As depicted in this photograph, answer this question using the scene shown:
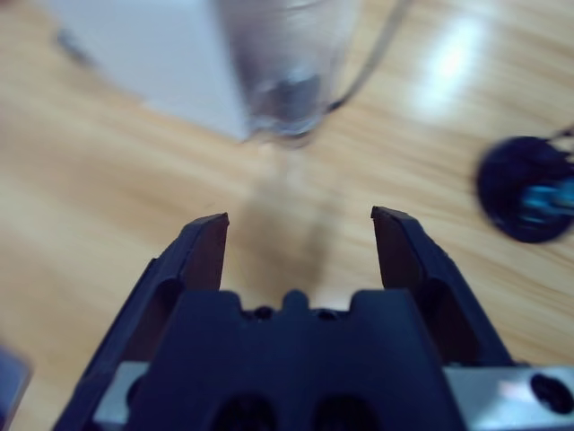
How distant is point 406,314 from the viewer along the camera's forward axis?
54 millimetres

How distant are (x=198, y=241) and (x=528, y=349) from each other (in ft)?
0.970

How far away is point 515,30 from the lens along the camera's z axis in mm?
301

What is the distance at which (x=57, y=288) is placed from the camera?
0.250 meters

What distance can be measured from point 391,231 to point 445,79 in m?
0.280

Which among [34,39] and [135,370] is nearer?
[135,370]

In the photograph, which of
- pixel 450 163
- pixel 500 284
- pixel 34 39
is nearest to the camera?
pixel 500 284

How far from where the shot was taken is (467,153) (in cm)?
27.0

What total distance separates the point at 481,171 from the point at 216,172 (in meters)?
0.262

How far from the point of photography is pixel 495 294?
0.240 metres

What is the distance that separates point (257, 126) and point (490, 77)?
262 mm

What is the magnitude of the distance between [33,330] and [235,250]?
7.98 inches

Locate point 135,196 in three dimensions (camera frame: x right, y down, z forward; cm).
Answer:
(-16.0, -3.2, 26.9)

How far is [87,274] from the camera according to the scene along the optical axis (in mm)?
253

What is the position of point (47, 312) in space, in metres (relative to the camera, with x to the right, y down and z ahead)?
(-0.233, 0.080, 0.245)

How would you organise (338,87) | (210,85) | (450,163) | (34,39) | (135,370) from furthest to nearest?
(34,39) → (338,87) → (450,163) → (210,85) → (135,370)

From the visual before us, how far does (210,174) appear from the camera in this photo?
27.3 centimetres

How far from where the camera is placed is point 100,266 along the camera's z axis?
0.254 m

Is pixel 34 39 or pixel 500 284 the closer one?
pixel 500 284

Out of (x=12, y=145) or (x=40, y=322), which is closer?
(x=40, y=322)

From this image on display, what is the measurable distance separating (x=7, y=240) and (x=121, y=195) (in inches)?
4.95

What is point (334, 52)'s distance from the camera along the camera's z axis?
18.6cm

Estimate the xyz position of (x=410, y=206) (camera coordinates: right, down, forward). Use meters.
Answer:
(0.113, -0.021, 0.260)
